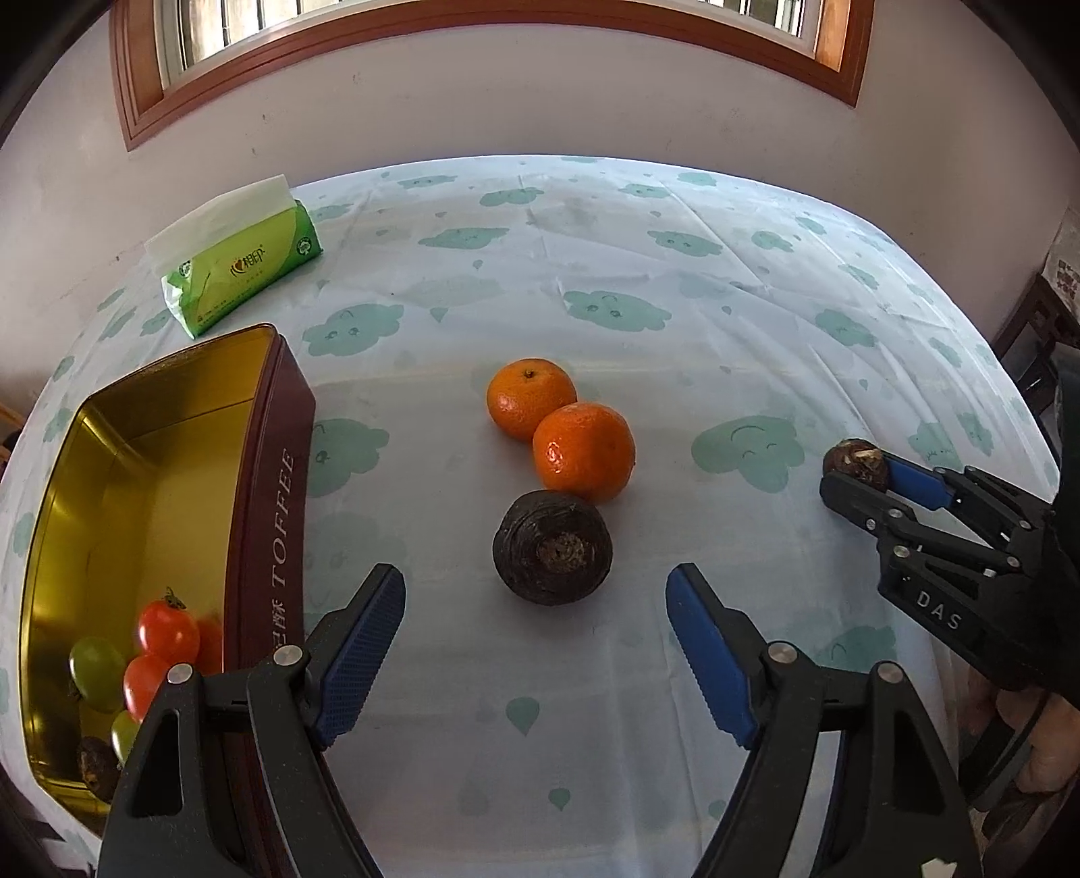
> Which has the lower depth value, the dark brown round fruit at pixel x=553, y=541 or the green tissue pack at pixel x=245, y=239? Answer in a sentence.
Between the dark brown round fruit at pixel x=553, y=541 and the green tissue pack at pixel x=245, y=239, the one more in the foreground is the dark brown round fruit.
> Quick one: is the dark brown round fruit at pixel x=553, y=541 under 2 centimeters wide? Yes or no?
No.
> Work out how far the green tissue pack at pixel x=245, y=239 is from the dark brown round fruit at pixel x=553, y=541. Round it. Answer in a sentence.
The distance separating the green tissue pack at pixel x=245, y=239 and the dark brown round fruit at pixel x=553, y=541 is roughly 0.32 meters.
